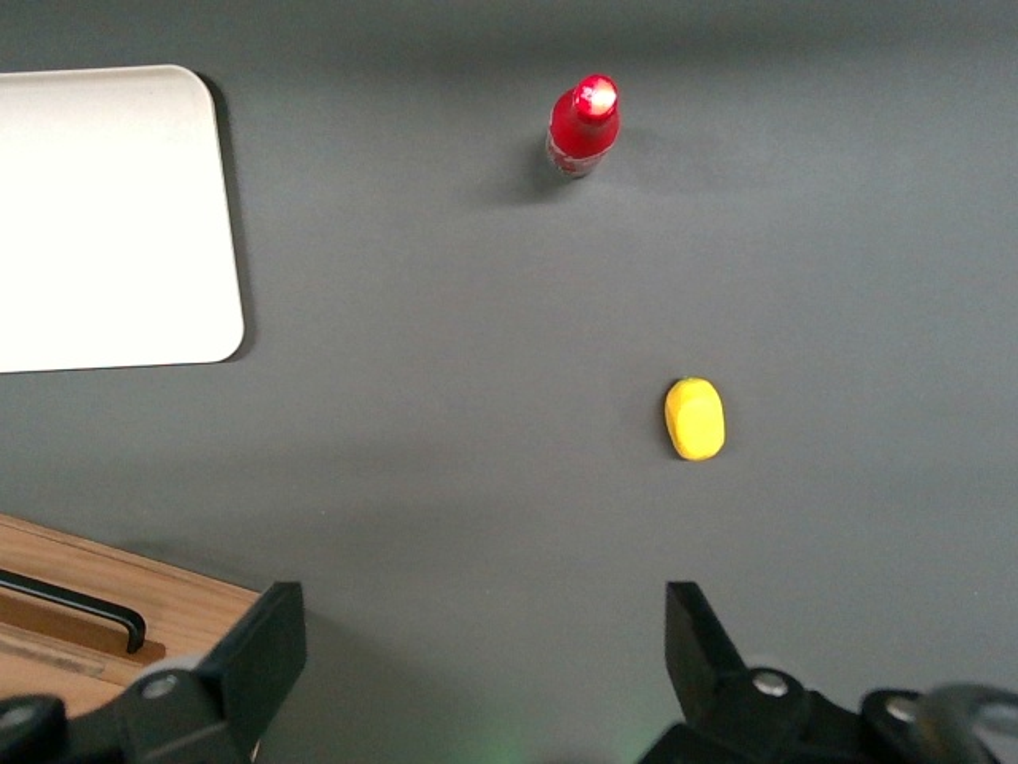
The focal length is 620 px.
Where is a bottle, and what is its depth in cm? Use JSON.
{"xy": [584, 115], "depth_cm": 39.4}
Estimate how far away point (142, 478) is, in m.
0.61
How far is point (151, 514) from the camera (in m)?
0.62
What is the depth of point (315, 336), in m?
0.59
